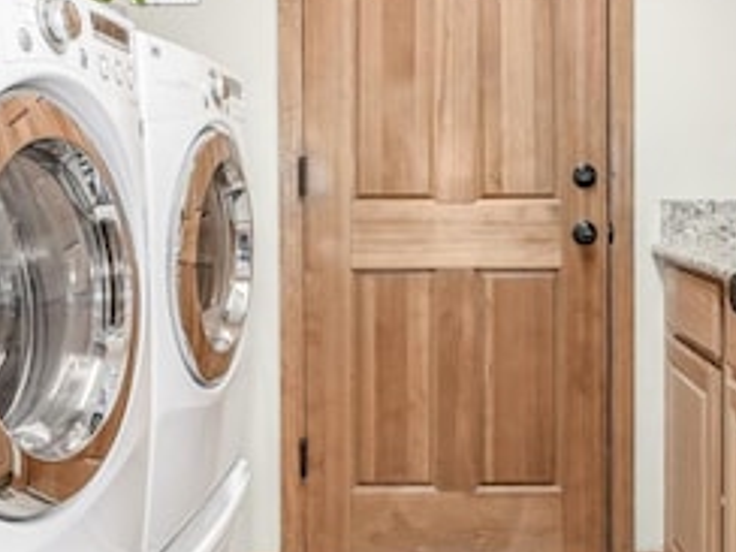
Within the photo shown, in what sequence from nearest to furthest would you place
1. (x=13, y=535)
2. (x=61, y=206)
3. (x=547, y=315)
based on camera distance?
(x=13, y=535) → (x=61, y=206) → (x=547, y=315)

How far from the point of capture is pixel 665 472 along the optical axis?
8.15 feet

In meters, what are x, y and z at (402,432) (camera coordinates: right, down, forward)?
(0.11, 0.43, 2.61)

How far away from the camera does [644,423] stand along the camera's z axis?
2.52 metres

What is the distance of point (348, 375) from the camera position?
8.56ft

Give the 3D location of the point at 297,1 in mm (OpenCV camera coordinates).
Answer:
(-184, -744, 2520)

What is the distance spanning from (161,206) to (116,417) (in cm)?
44

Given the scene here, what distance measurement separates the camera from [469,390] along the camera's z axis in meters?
2.58

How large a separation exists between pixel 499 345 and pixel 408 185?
50 cm

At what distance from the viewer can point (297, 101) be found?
2.54m

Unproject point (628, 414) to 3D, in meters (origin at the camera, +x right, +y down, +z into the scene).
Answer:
(0.72, 0.38, 2.52)

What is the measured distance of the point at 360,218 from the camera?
8.46 ft

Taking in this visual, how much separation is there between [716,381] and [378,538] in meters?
1.09

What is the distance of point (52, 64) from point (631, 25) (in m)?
1.70

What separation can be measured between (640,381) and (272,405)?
3.29ft

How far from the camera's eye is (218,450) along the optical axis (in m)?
2.12

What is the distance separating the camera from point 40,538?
3.90ft

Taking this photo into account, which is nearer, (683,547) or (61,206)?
(61,206)

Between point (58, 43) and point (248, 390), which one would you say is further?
point (248, 390)

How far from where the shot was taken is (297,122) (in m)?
2.55

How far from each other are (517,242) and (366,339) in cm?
49

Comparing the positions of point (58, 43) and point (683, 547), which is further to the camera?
point (683, 547)

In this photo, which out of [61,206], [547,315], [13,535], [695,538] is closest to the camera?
[13,535]
